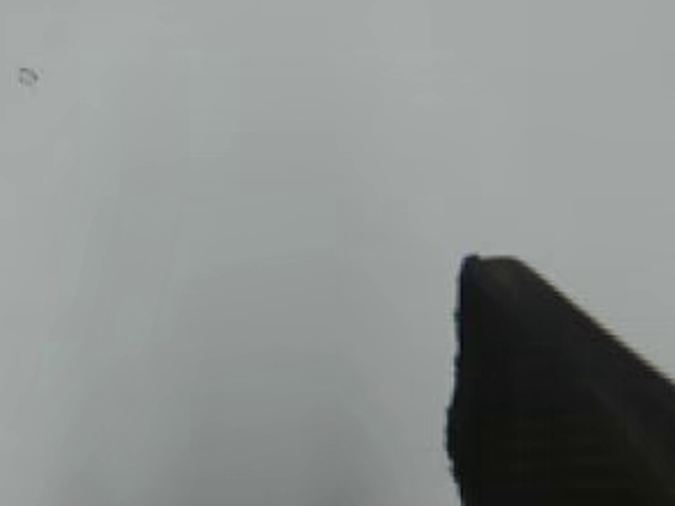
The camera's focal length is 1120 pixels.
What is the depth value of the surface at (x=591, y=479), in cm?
It's about 9.2 cm away.
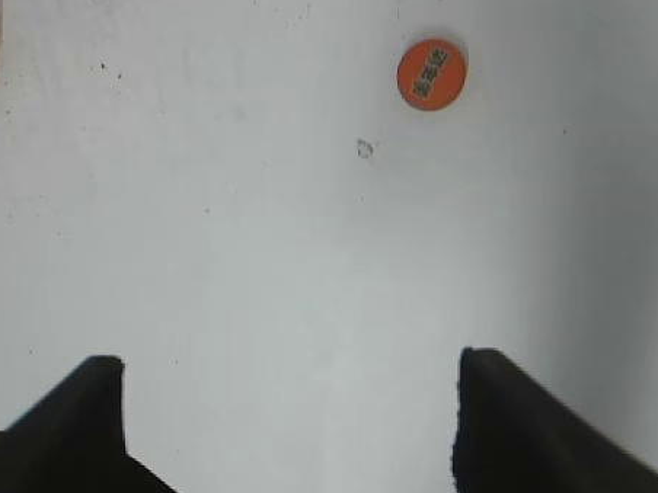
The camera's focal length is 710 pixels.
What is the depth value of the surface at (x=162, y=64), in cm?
It's about 33.5 cm away.
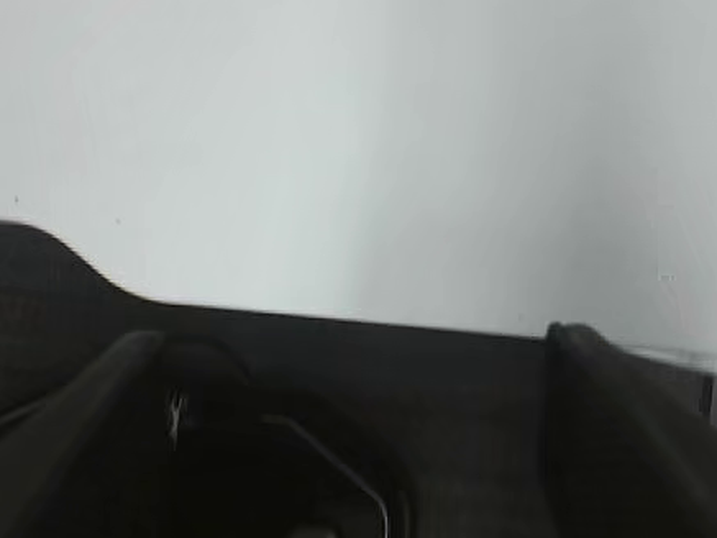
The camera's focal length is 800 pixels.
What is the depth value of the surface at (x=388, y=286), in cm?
It's about 28.3 cm away.
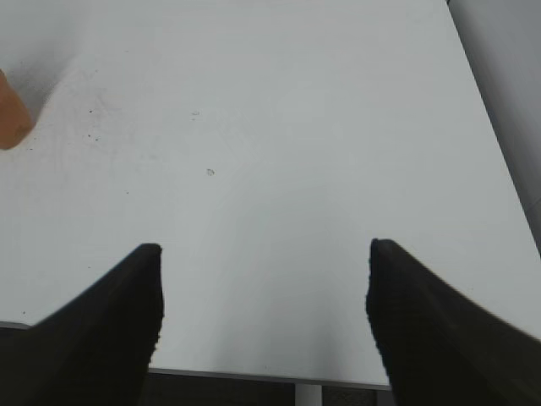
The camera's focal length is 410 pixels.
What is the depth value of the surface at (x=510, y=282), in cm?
It's about 36.1 cm away.
